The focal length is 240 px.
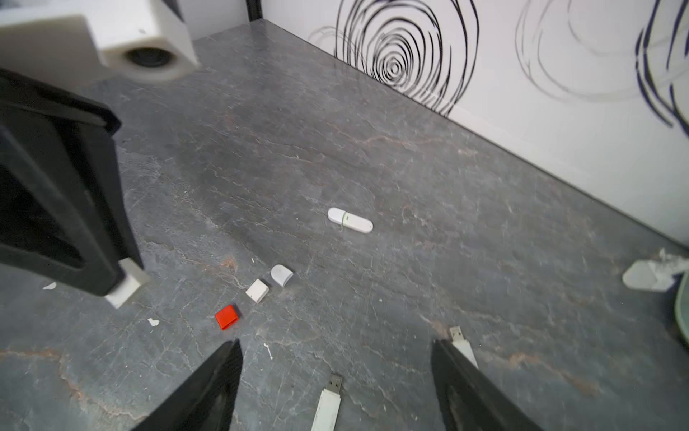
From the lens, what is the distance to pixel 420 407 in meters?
0.22

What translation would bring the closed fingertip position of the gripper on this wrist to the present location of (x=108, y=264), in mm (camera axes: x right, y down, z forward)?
(-109, -28, 19)

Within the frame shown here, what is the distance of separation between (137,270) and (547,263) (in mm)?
414

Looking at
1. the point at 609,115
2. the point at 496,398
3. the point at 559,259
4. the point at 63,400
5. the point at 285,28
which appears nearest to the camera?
the point at 496,398

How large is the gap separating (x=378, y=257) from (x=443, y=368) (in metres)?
0.21

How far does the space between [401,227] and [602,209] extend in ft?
1.05

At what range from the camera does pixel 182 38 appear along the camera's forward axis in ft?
0.38

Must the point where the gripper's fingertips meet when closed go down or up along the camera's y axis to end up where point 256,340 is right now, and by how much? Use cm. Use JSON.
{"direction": "down", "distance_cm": 6.4}

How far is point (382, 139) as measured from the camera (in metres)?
0.41

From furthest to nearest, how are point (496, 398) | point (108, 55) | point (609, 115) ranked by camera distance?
point (609, 115), point (108, 55), point (496, 398)

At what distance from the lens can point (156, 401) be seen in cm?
20.5

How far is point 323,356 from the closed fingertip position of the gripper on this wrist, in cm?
15.7

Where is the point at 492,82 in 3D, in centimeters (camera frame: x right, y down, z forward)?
(27.0, -21.4, 41.9)

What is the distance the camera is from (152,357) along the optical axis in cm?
22.1

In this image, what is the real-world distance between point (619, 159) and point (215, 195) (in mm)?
594

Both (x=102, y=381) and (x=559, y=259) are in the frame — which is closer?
(x=102, y=381)

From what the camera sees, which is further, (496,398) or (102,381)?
(102,381)

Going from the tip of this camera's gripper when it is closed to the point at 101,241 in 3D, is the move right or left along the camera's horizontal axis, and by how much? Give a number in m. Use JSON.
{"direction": "left", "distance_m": 0.112}

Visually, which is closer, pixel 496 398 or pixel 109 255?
pixel 496 398

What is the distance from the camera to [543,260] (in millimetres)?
307

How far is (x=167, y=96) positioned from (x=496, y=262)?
574 millimetres

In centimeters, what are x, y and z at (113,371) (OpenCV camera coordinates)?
(-19.8, 13.0, 21.3)

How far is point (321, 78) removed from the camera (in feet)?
1.63

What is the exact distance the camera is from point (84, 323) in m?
0.23

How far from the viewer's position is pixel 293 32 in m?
0.64

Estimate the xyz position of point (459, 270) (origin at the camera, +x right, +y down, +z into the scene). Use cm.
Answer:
(14.8, 6.4, 29.1)

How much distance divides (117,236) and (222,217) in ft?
0.60
